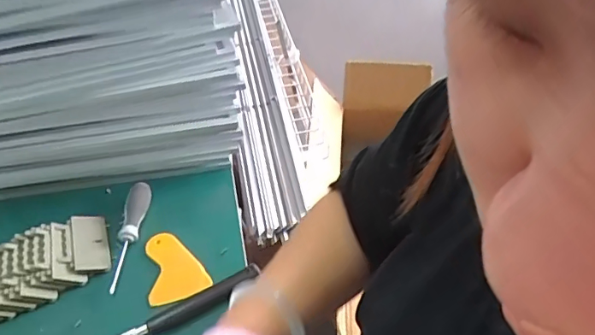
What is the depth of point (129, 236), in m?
0.615
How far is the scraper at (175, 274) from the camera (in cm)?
60.6
